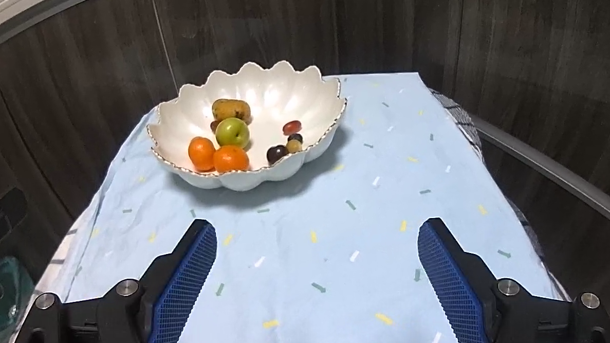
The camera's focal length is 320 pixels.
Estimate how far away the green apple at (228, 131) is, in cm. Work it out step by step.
Physical size ≈ 4.8 cm
Opposite edges: (215, 130), (249, 133)
Apparent size = √((249 − 215)² + (133 − 130)²) = 34 px
Distance = focal length × physical size / apparent size = 320 × 4.8 / 34 = 45.2 cm
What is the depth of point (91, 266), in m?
0.286
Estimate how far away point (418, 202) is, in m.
0.344
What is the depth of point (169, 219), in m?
0.353
